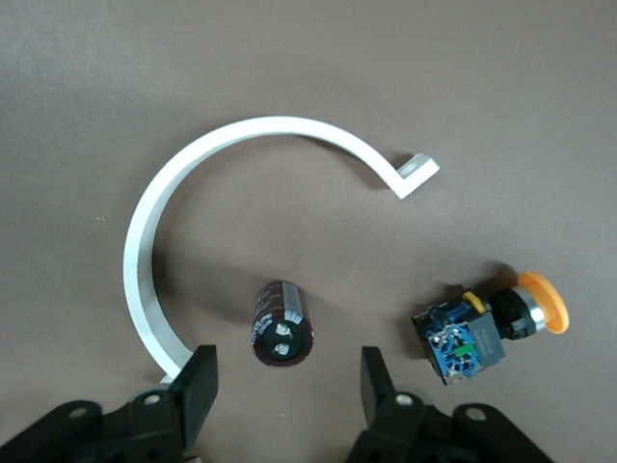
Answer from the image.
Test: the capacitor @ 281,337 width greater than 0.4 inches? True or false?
True

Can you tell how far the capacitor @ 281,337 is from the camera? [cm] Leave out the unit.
17.2

